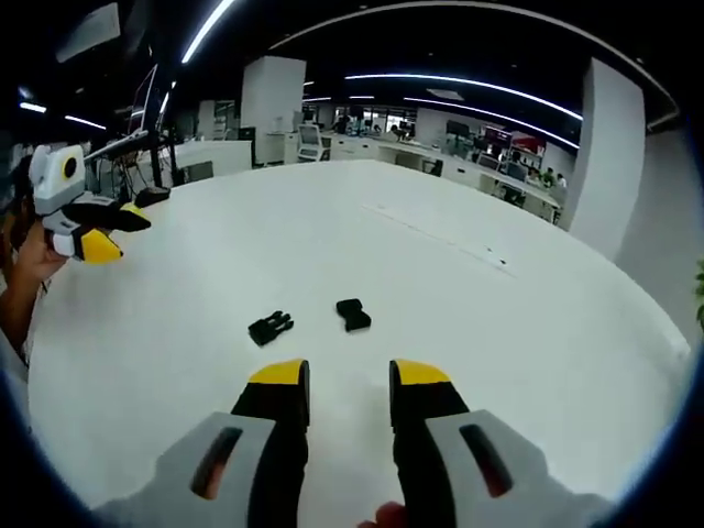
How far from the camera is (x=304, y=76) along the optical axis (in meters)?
3.62

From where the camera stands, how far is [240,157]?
175.1cm

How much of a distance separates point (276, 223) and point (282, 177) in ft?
0.98

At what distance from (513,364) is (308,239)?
0.842 feet

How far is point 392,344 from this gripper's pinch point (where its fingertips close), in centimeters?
3.7

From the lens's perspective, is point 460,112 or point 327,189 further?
point 460,112

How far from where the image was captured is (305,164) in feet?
2.38

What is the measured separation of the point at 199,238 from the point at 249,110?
16.375ft

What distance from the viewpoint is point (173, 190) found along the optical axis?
17.67 inches

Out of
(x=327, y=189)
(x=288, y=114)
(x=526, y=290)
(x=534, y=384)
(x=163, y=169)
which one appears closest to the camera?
(x=534, y=384)

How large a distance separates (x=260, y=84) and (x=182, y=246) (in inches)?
191.46

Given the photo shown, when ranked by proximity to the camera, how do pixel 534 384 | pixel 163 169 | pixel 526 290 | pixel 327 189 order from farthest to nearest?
pixel 163 169 → pixel 327 189 → pixel 526 290 → pixel 534 384

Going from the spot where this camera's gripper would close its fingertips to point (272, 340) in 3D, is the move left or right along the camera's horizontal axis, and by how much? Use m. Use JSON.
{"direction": "left", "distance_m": 0.068}

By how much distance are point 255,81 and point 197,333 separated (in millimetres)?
5203

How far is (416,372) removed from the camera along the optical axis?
8.7cm

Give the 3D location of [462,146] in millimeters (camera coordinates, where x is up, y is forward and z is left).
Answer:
(2620, 4259, -2472)

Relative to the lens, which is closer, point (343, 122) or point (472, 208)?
point (472, 208)

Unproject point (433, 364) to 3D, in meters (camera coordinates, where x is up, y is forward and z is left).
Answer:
(-0.072, 0.147, -0.059)

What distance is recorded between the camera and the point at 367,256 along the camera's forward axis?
0.848 feet

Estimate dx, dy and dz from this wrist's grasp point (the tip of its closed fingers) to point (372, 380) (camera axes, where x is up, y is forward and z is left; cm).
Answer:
(-1.9, 0.7, -0.2)

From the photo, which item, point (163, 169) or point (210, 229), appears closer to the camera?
point (210, 229)

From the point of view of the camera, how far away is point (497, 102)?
3076mm

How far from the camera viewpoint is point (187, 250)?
23.4 centimetres

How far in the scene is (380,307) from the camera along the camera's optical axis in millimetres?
193

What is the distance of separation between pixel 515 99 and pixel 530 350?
4859 mm

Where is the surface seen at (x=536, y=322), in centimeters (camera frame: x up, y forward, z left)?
(-6.3, 18.3, -19.7)

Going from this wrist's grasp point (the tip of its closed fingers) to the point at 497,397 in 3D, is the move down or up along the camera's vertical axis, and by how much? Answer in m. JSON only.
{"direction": "down", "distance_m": 0.040}
